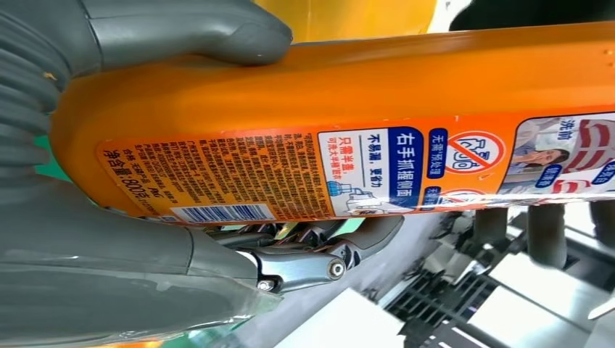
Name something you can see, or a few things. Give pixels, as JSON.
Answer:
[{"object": "bottle", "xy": [348, 138]}]

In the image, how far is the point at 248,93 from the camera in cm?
9.9

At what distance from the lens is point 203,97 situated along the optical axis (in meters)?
0.100

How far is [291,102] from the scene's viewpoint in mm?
98

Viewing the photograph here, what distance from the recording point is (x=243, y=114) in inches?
3.93

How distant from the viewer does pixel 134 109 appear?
0.331 ft

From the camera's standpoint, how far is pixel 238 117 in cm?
10.0

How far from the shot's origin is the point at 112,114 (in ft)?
0.331

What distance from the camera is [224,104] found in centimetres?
10.0
